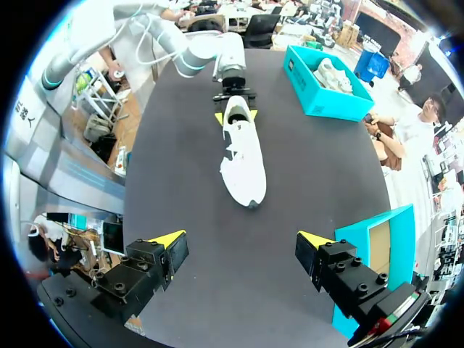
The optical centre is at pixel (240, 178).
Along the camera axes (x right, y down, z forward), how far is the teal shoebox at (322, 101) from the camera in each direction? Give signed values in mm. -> (277, -262, 422)
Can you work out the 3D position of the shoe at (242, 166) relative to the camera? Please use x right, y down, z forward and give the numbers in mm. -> (1, -28, 352)
